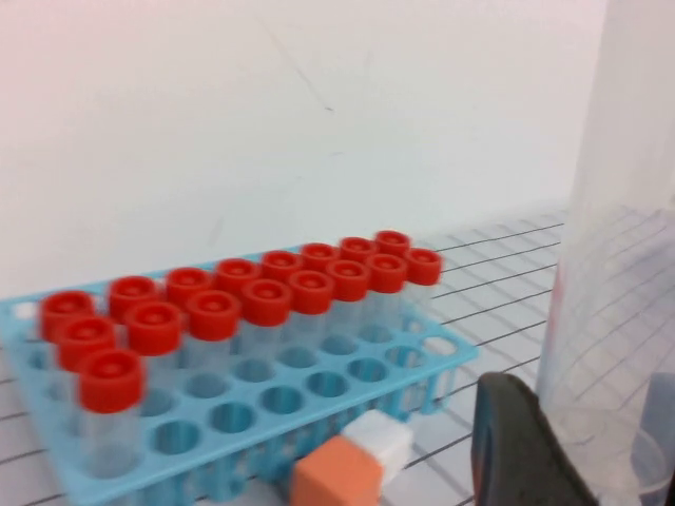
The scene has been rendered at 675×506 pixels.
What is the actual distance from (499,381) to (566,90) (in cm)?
81.4

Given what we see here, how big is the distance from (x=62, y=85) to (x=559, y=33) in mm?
581

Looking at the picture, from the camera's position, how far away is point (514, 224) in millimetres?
884

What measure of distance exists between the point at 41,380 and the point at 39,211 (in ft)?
0.562

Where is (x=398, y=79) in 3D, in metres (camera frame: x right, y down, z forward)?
(0.058, -0.185, 0.657)

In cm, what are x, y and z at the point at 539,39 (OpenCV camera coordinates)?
(23.4, -26.1, 76.5)

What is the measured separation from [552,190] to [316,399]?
2.108 feet

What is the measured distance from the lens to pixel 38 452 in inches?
15.39

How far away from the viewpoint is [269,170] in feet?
1.992

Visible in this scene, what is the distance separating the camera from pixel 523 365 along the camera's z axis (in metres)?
0.547

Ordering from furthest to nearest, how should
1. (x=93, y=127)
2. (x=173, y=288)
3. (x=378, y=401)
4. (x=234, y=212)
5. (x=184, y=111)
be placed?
(x=234, y=212) → (x=184, y=111) → (x=93, y=127) → (x=378, y=401) → (x=173, y=288)

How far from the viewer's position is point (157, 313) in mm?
347

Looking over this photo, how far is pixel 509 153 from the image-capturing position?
82.2cm

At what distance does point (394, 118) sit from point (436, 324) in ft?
0.902

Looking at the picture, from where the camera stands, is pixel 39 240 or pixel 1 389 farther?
pixel 39 240

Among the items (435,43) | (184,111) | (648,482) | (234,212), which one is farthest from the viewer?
(435,43)

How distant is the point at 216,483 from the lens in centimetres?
36.1

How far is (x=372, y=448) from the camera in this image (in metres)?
0.379

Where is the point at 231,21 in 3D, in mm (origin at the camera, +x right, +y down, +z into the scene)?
(-89, -194, 526)

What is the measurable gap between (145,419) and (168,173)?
263 millimetres

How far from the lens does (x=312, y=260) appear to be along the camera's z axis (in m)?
0.427

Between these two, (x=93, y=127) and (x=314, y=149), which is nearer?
(x=93, y=127)

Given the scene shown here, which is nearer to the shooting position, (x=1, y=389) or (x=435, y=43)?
(x=1, y=389)
